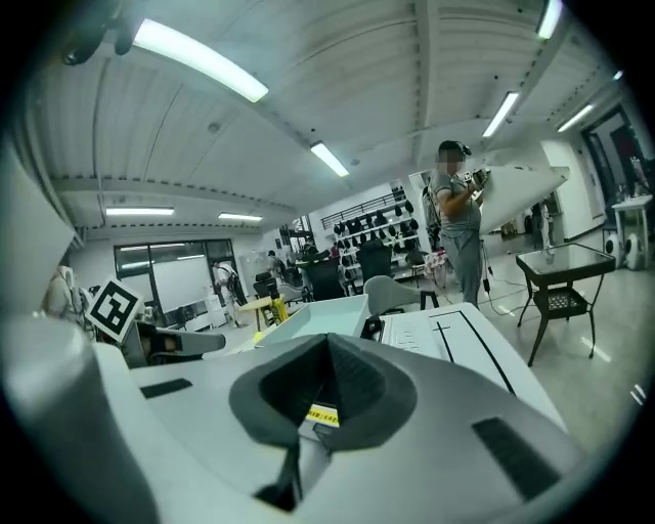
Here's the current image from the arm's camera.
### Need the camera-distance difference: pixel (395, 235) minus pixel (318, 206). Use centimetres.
My estimate is -132 centimetres.

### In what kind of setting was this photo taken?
The photo was taken in a large indoor workspace with a white ceiling and strip lights.

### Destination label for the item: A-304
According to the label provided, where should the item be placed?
Location A-304

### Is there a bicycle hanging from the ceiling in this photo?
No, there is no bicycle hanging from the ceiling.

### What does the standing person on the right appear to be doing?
Handling a device in their hands

